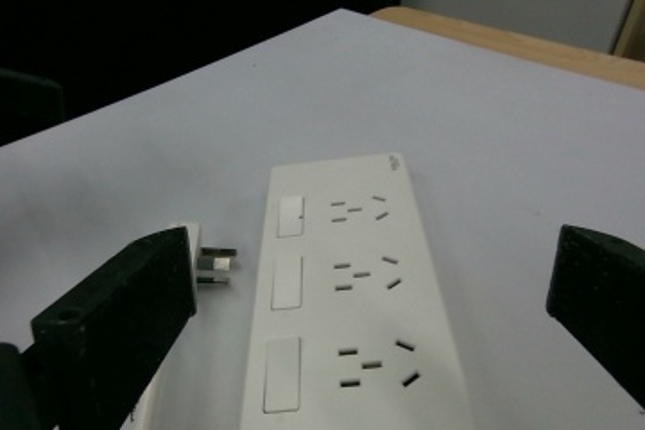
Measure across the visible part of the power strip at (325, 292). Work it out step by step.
Real size ≈ 8.4 cm
Edge pixels: (257, 292), (439, 292)
Size in pixels = 439 - 257 = 182 px
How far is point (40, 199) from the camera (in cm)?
29.4
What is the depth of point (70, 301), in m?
0.063
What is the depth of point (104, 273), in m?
0.072
